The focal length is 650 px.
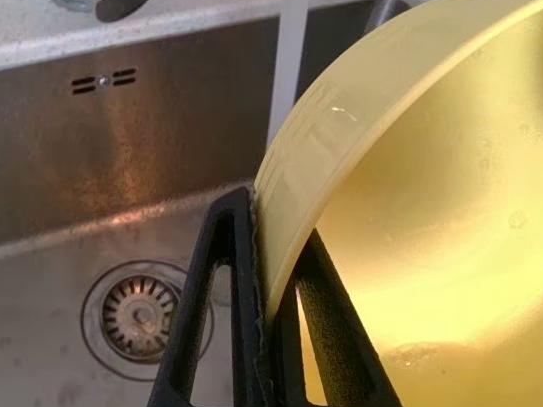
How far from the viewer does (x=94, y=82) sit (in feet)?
1.495

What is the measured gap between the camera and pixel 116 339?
0.526 metres

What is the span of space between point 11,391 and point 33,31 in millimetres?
274

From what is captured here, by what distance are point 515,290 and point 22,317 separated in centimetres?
42.7

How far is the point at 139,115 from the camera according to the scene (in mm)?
502

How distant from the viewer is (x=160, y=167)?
1.831 ft

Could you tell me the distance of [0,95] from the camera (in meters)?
0.426

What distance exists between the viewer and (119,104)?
0.483 meters

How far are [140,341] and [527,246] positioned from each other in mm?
395

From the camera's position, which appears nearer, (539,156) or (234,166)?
(539,156)

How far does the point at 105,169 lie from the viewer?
1.733 ft

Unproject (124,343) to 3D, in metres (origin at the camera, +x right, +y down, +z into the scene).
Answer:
(-0.123, 0.117, 0.526)

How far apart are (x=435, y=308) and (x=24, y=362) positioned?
39.9 centimetres

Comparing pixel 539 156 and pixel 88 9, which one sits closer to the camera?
pixel 539 156

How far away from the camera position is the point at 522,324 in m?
0.199

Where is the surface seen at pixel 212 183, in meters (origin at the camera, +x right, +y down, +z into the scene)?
(-0.057, -0.018, 0.609)

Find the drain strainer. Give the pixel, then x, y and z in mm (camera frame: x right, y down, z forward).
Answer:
(141, 312), at (-112, 93, 543)

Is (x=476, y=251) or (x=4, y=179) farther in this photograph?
(x=4, y=179)
